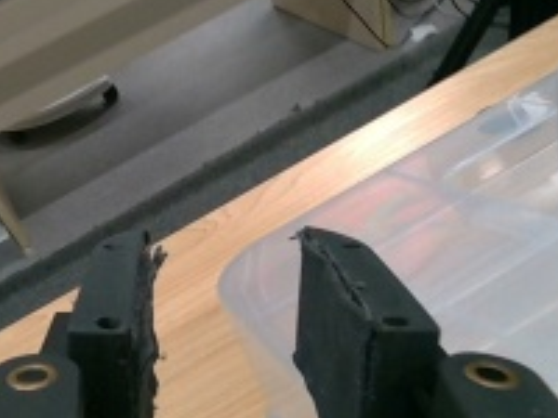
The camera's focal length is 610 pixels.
Which sits in front relative to the camera, the spot at (397,73) or the pale cabinet located at (132,37)?
The pale cabinet located at (132,37)
Has the spot at (6,254) got more than 1.1 m of space between it and the camera? Reply YES or NO.
YES
How far does the camera sit from the spot at (166,263)?
~0.50 m
Is the spot at (500,391) more in the foreground than the spot at (82,227)? Reply YES or NO.
YES
Say the depth of the spot at (311,143).
~1.59 m
